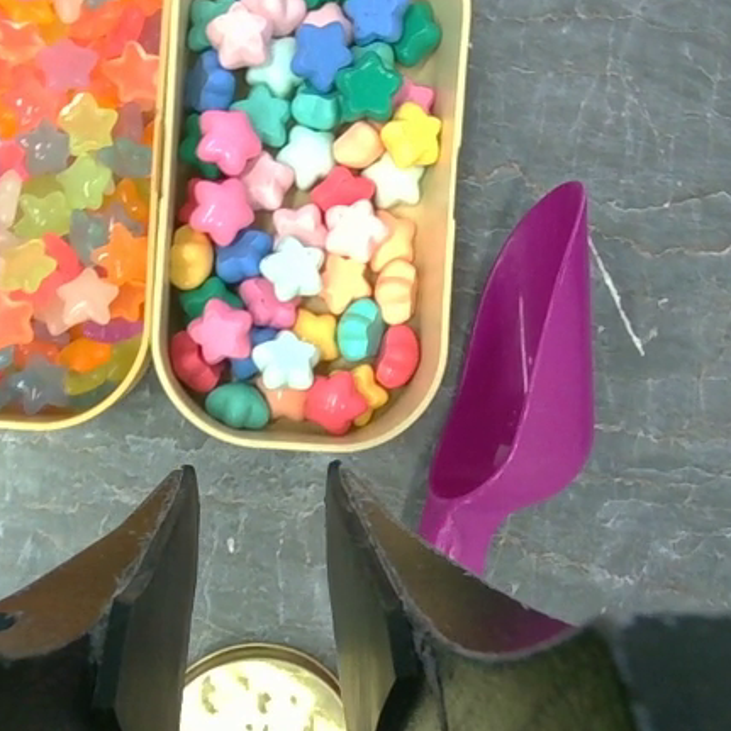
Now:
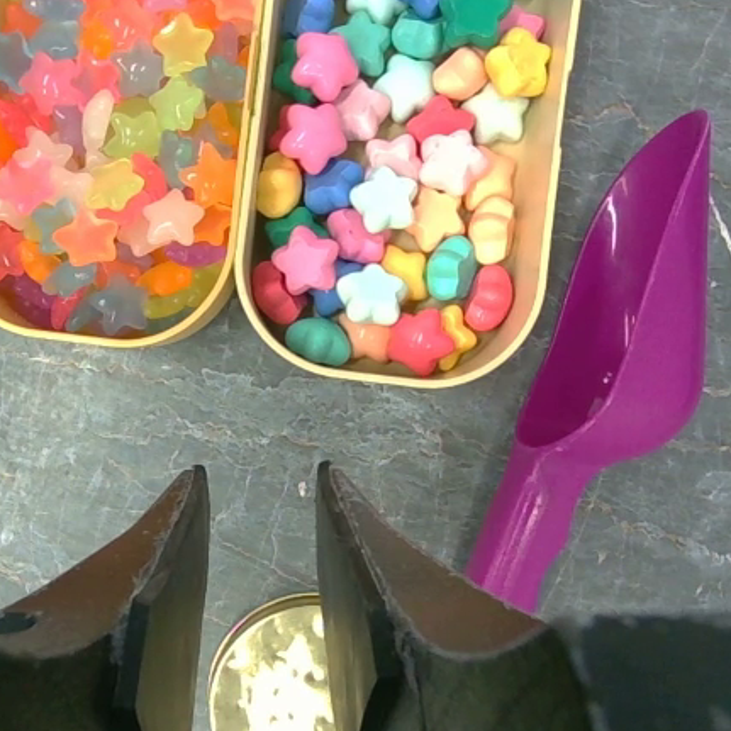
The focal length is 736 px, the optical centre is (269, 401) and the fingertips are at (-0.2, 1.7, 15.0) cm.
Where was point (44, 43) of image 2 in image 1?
out of view
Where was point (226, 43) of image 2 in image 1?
[130, 122]
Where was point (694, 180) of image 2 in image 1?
[576, 245]
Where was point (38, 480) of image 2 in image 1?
out of view
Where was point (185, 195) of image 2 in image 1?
[99, 274]
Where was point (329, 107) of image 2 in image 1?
[236, 181]
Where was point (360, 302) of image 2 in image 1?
[275, 370]
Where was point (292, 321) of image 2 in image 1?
[211, 388]
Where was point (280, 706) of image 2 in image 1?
out of view
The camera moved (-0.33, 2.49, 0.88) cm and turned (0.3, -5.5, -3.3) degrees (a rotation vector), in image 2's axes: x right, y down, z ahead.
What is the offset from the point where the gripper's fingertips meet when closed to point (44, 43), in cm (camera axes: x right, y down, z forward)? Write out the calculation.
Same point in image 1: out of view, so can't triangulate
Depth ≈ 26.3 cm
Right of the camera = (x - centre x) · depth / focal length = (44 - 269) · 26.3 / 736 = -8.0 cm
Down from the camera = (y - centre y) · depth / focal length = (43 - 401) · 26.3 / 736 = -12.8 cm
From the fingertips = (right, down, depth) - fingertips = (-8.0, -12.8, 26.3) - (-0.2, 1.7, 15.0) = (-7.8, -14.5, 11.3) cm
Would closing now pinch that exact spot? no
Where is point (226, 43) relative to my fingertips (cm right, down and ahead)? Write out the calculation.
Same point in image 1: (130, 122)
Lens distortion: small
With the camera's turn undone = (130, 122) rotated by (-0.3, 5.5, 3.3) degrees = (218, 124)
Parallax in y = 124 - 43 = 81 px
Pixels from centre = 124 - 401 = -277 px
Depth = (focal length · move down - pixels from centre · move ahead) / parallax = (736 · 2.49 - (-277) · 0.88) / 81 = (1832.64 - (-243.76)) / 81 = 2076.4 / 81 = 25.6 cm
Right of the camera = (x - centre x) · depth / focal length = (226 - 269) · 25.6 / 736 = -1.5 cm
Down from the camera = (y - centre y) · depth / focal length = (43 - 401) · 25.6 / 736 = -12.5 cm
From the fingertips = (right, down, depth) - fingertips = (-1.5, -12.5, 25.6) - (-0.2, 1.7, 15.0) = (-1.3, -14.2, 10.6) cm
Would closing now pinch that exact spot? no
